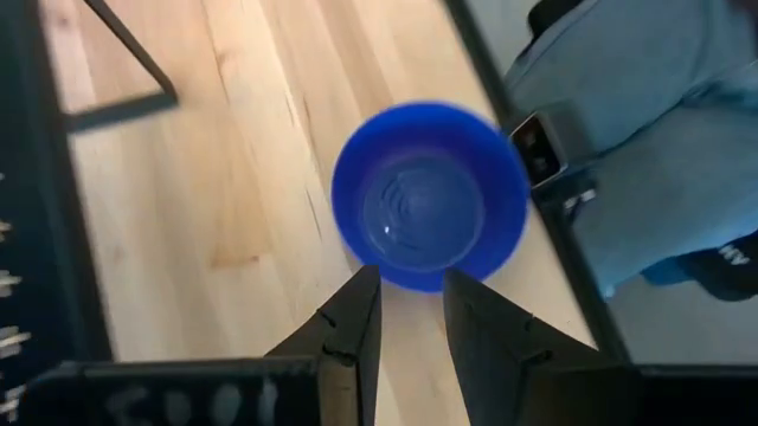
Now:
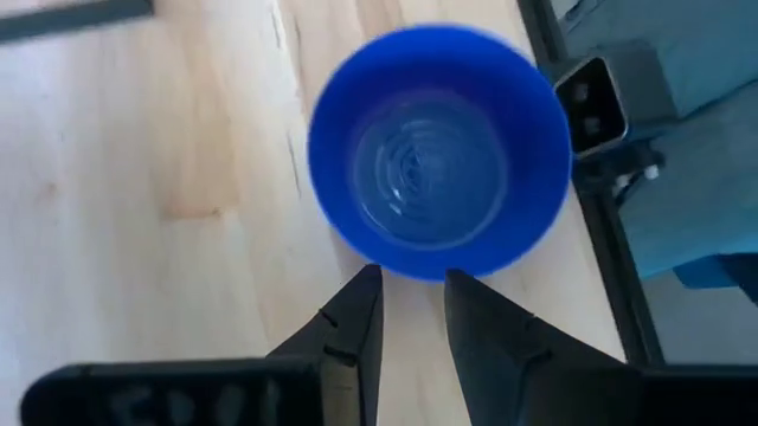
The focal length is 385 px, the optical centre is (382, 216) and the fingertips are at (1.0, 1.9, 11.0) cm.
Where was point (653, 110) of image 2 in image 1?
[580, 151]
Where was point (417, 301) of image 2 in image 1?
[418, 310]
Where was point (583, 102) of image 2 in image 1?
[533, 145]
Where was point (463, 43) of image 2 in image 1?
[439, 116]
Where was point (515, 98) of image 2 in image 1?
[481, 149]
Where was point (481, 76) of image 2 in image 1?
[454, 136]
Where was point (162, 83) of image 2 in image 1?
[201, 159]
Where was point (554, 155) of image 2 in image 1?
[514, 187]
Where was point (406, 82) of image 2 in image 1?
[398, 144]
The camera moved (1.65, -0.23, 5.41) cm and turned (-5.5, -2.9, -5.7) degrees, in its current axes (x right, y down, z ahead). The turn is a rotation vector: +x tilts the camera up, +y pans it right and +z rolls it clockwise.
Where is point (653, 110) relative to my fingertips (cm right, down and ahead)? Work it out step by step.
Same point in image 1: (580, 151)
Lens distortion: small
Corrected for the turn = (580, 151) rotated by (5.5, 2.9, 5.7) degrees = (617, 132)
Shift in x = 617 − 653 = -36 px
Pixels from centre = 617 − 382 = 235 px
Depth = (focal length × move right − pixels from centre × move ahead) ÷ shift = (385 × 1.65 − 235 × 5.41) ÷ (-36) = (635.25 − 1271.35) ÷ (-36) = -636.1 ÷ (-36) = 17.7 cm
Right of the camera ≈ 12.7 cm
Down from the camera ≈ -4.9 cm
Offset = (right, down, depth) − fingertips = (12.7, -4.9, 17.7) − (1.0, 1.9, 11.0) = (11.7, -6.8, 6.7) cm
Between the fingers? no
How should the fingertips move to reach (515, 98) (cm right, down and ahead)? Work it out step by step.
Same point in image 1: (481, 149)
Lens distortion: small
Corrected for the turn = (481, 149) rotated by (5.5, 2.9, 5.7) degrees = (513, 121)
Shift in y = 121 − 98 = 23 px
Pixels from centre = 121 − 216 = -95 px
Depth = (focal length × move down − pixels from centre × move ahead) ÷ shift = (385 × (-0.23) − (-95) × 5.41) ÷ 23 = (-88.55 − (-513.95)) ÷ 23 = 425.4 ÷ 23 = 18.5 cm
Right of the camera = (x − centre x) × depth ÷ focal length = (515 − 382) × 18.5 ÷ 385 = 6.4 cm
Down from the camera = (y − centre y) × depth ÷ focal length = (98 − 216) × 18.5 ÷ 385 = -5.7 cm
Offset = (right, down, depth) − fingertips = (6.4, -5.7, 18.5) − (1.0, 1.9, 11.0) = (5.4, -7.6, 7.5) cm
Between the fingers? no
